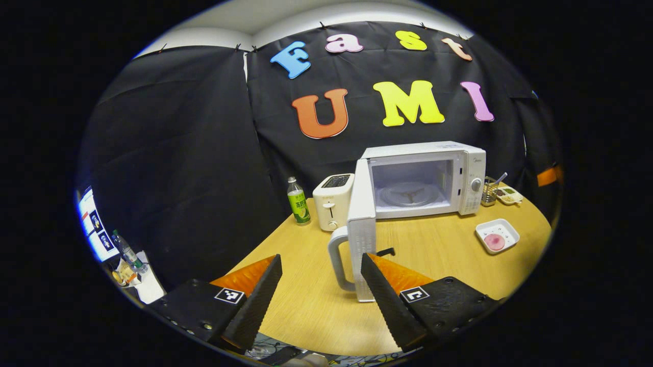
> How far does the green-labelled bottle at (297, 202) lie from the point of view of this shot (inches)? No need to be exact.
21
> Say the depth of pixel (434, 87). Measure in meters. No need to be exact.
0.56
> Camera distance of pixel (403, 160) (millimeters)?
404
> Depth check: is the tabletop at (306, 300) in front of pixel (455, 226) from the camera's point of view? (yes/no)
Yes
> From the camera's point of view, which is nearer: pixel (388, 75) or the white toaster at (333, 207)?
white toaster at (333, 207)
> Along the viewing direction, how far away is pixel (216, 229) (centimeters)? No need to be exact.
66
